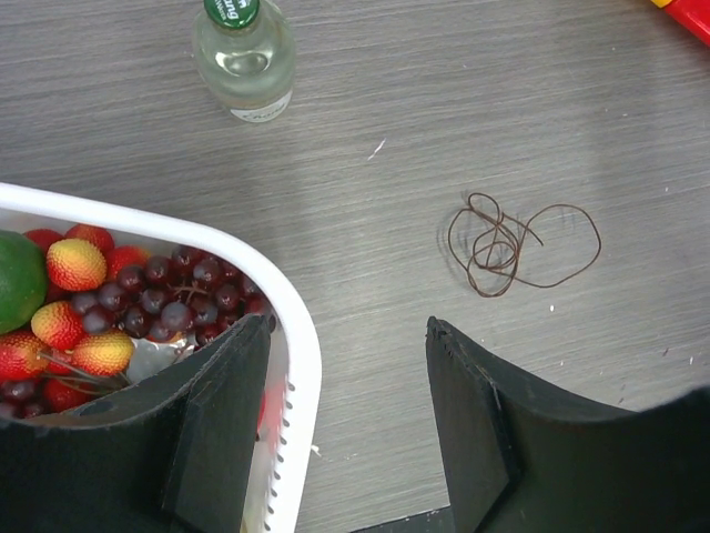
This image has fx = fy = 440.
Measured from the fingertips, the green cap is 17 centimetres away.
